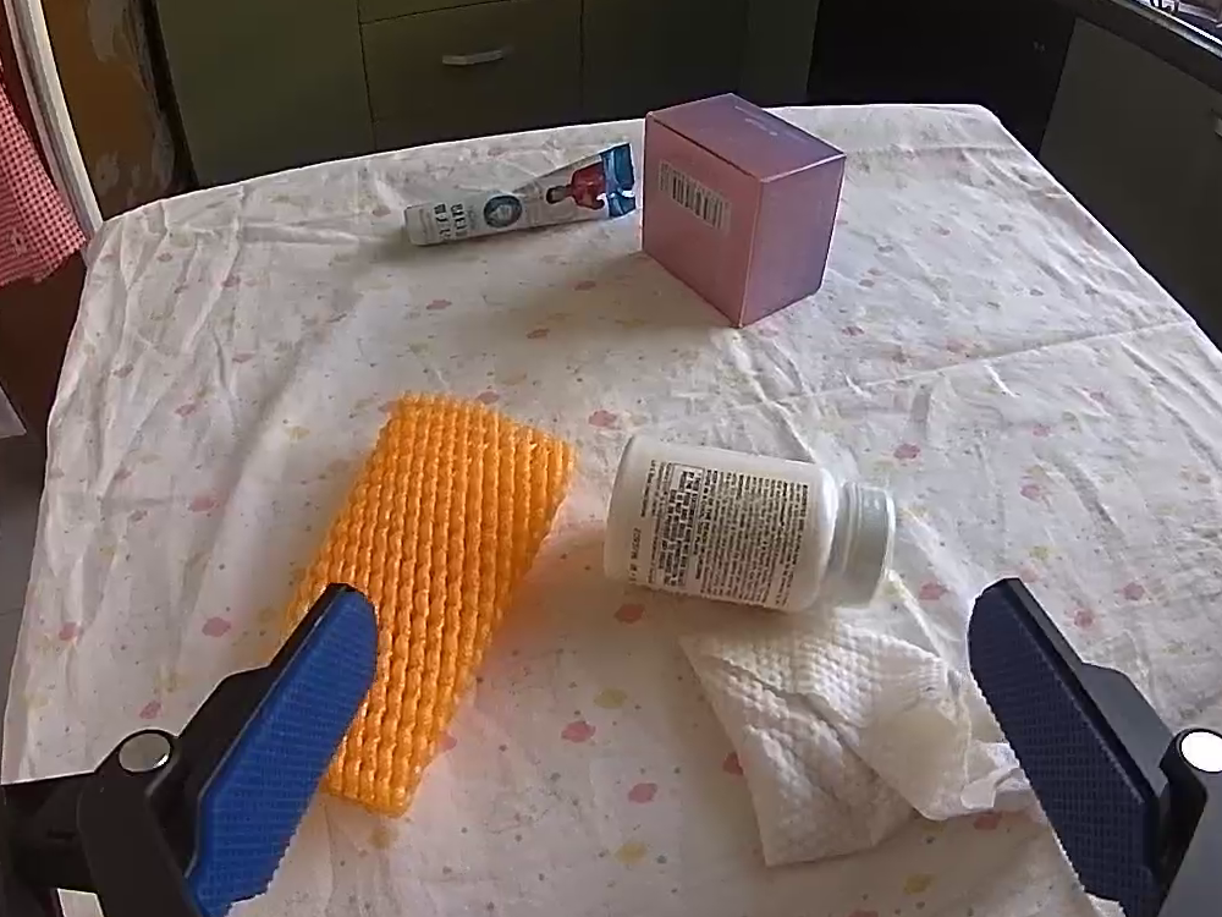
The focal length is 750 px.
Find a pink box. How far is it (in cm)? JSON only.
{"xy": [744, 209], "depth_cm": 30.3}
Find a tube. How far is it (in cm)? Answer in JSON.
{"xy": [523, 198], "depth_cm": 37.1}
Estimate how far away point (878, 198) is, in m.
0.440
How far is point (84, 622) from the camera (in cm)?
20.5
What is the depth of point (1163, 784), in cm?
6.0
